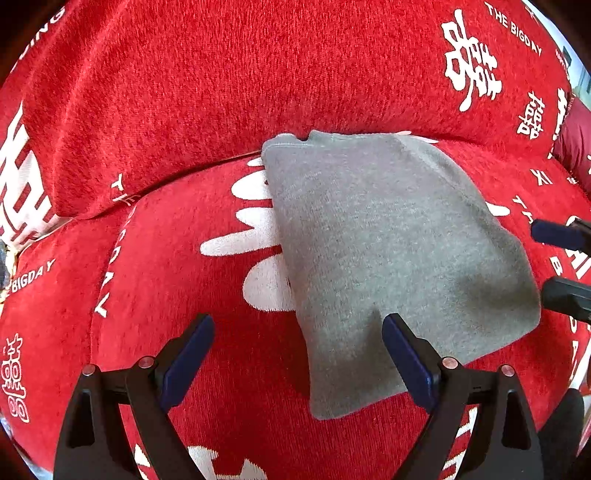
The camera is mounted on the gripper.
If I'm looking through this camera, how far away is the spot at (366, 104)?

0.244 metres

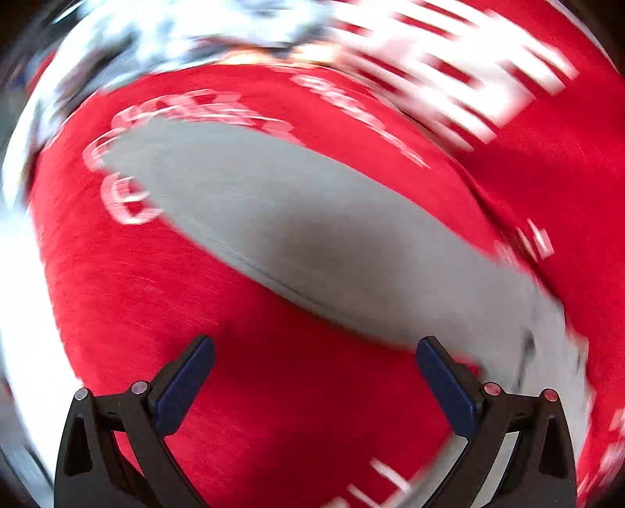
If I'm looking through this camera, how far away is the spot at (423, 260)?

0.169 metres

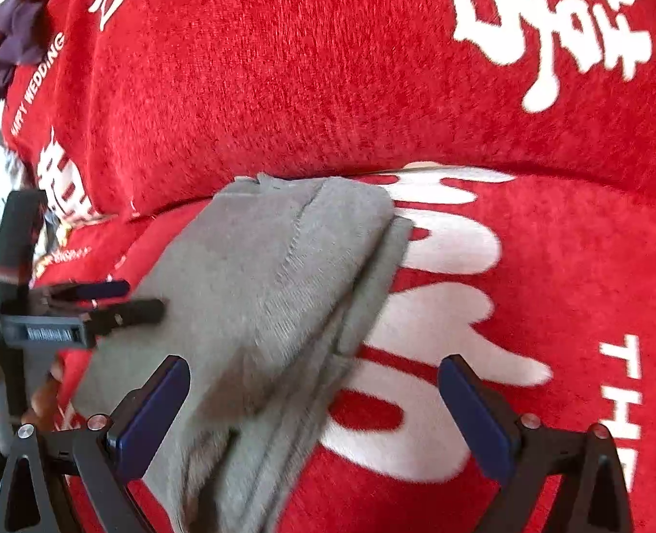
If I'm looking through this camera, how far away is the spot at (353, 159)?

0.261 metres

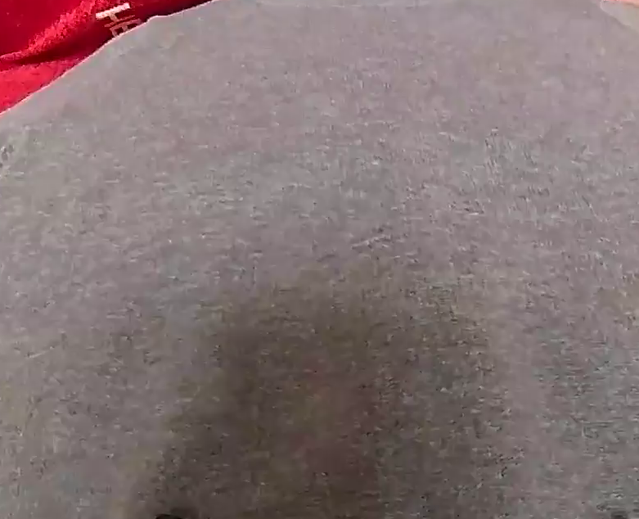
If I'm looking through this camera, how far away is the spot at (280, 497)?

0.107 metres

